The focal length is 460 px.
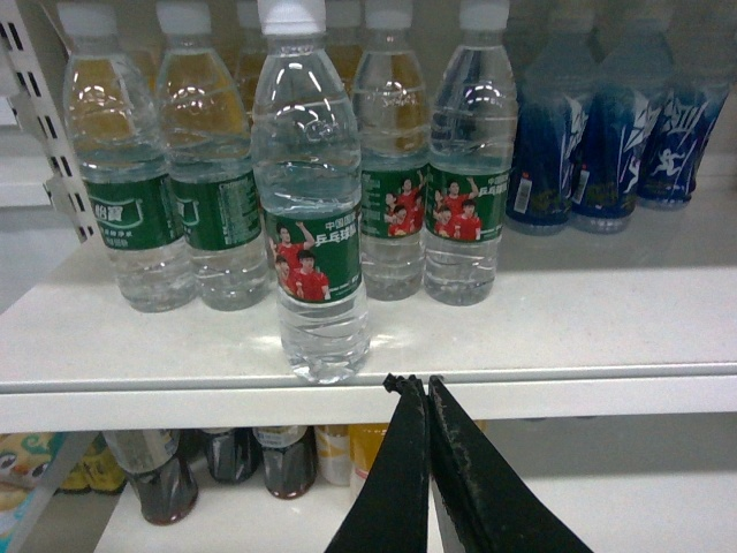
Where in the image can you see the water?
(309,232)

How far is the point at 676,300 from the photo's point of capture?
39.7cm

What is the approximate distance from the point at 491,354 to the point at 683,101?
1.256 ft

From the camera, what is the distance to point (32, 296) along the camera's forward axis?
1.344ft

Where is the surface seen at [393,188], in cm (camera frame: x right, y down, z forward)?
(1.2, -7.6, 34.1)

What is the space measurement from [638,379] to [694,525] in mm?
344

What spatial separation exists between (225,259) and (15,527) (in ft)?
1.16

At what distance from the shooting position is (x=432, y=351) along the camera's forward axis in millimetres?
342

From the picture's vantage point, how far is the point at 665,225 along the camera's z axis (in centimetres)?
52.1

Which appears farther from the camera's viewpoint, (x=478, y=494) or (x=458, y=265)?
(x=458, y=265)

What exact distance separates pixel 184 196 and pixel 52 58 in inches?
14.51

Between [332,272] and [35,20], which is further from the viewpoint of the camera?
[35,20]

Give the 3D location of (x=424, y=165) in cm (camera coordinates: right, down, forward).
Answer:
(3.6, -9.4, 34.4)

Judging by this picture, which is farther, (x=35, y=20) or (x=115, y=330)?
(x=35, y=20)

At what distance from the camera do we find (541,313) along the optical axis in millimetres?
380

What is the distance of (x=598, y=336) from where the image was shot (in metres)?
0.35

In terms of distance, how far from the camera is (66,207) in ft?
1.95

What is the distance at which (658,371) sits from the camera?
1.083ft
